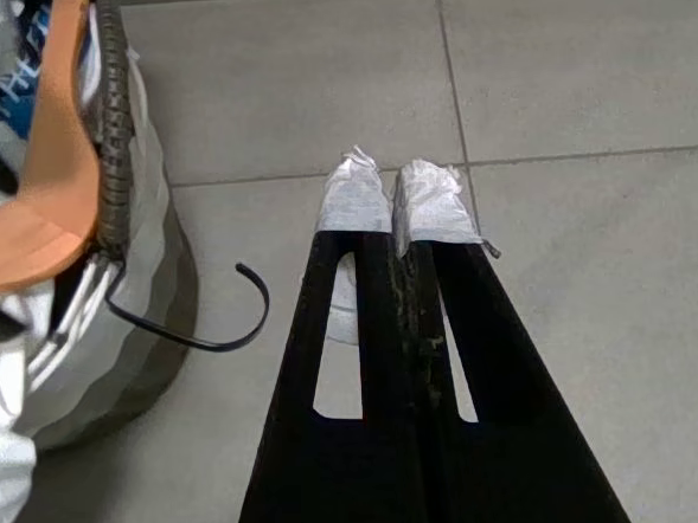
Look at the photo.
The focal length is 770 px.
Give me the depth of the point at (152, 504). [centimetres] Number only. 66.6
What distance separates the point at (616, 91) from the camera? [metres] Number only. 0.812
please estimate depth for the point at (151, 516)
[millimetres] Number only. 663
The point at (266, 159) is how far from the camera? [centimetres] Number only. 78.5
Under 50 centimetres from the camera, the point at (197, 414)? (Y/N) N.
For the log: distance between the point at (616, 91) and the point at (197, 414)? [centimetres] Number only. 53.6
